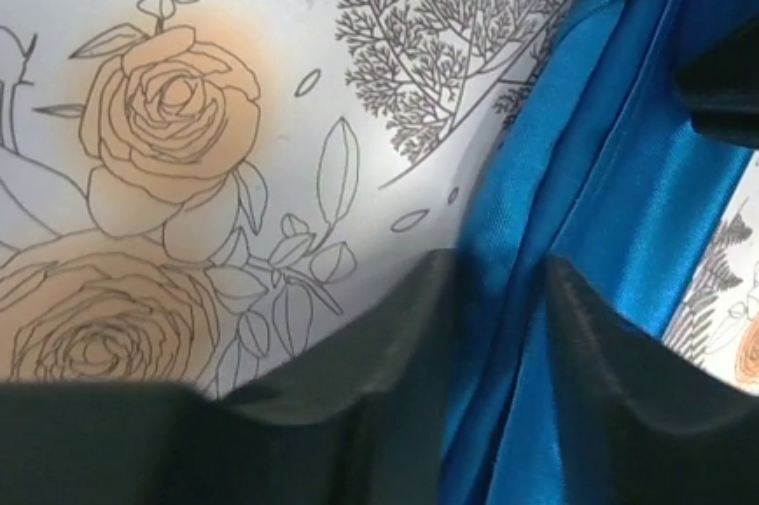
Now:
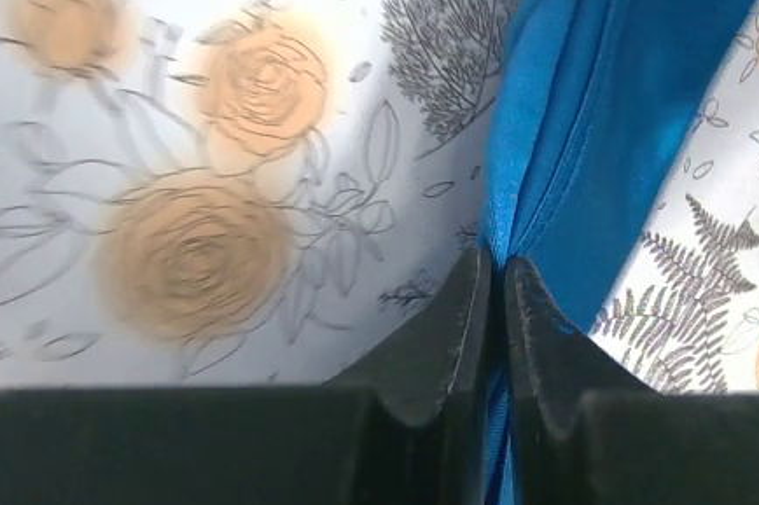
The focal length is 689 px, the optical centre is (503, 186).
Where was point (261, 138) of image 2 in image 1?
[173, 182]
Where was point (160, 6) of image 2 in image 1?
[4, 5]
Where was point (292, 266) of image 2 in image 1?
[227, 337]
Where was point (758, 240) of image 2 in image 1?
[748, 232]
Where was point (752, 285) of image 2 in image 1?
[739, 280]
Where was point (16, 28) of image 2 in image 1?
out of view
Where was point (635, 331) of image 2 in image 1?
hidden
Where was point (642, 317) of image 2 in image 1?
hidden
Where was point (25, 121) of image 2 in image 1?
out of view
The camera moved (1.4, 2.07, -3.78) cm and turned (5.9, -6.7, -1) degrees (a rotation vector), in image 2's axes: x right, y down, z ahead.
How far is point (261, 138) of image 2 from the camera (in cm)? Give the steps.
Same point in image 1: (173, 182)
Lens distortion: small
Corrected for the turn = (173, 182) rotated by (-5.9, 6.7, 1) degrees = (266, 247)
Parallax in y = 247 - 138 = 109 px
Pixels from centre = 247 - 186 = 61 px
Depth = (focal length * move down - pixels from centre * move ahead) / parallax = (689 * 2.07 - 61 * (-3.78)) / 109 = (1426.23 - (-230.58)) / 109 = 1656.81 / 109 = 15.2 cm
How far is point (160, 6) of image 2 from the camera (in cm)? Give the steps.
Same point in image 1: (4, 5)
Lens distortion: too large to triangulate
Depth by eye ≈ 13.6 cm
